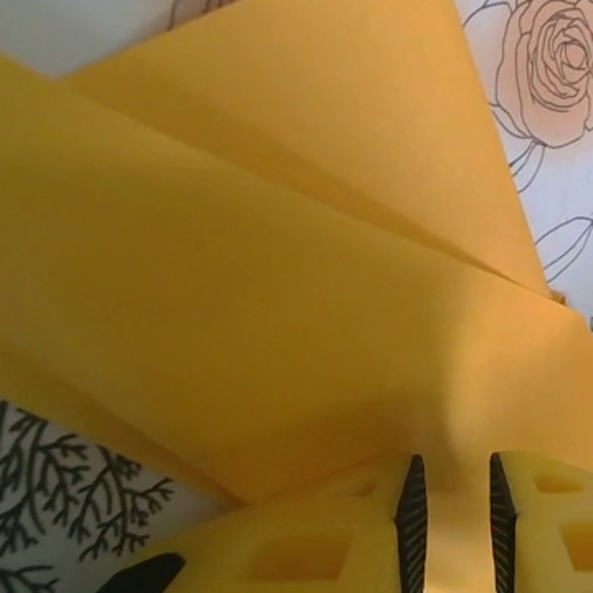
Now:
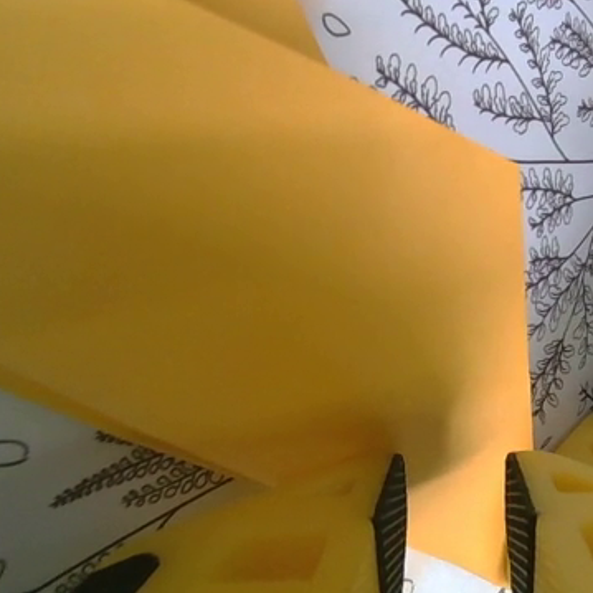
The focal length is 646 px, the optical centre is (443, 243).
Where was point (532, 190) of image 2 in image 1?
out of view
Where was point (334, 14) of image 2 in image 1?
out of view
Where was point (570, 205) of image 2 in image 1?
out of view
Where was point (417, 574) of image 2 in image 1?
out of view
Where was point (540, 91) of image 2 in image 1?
out of view
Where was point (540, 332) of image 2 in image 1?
out of view
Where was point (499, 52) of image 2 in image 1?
out of view
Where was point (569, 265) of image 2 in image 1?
out of view
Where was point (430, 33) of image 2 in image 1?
out of view
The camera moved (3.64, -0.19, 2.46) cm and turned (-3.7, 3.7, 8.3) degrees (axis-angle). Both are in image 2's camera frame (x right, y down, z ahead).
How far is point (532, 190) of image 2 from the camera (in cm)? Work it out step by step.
Match in image 1: out of view, so can't triangulate
Estimated depth ≈ 12.6 cm
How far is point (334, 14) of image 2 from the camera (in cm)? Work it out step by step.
Match in image 1: out of view, so can't triangulate
Estimated depth ≈ 9.0 cm
